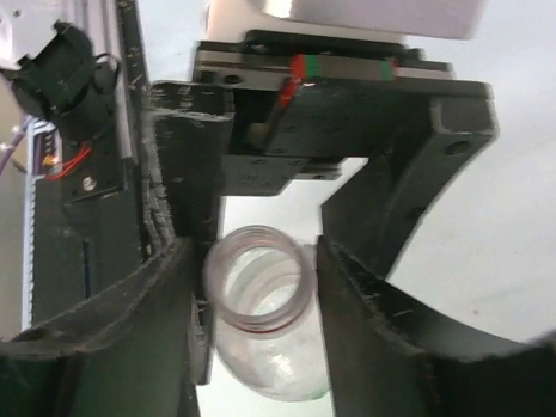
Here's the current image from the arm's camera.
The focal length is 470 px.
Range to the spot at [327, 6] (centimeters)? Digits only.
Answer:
9
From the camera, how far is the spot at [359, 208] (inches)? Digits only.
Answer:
7
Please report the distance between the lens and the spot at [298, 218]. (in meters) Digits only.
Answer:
0.47
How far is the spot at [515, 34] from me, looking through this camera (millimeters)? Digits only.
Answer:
538
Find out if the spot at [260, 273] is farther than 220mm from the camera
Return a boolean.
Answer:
false
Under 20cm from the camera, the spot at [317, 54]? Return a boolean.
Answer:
true
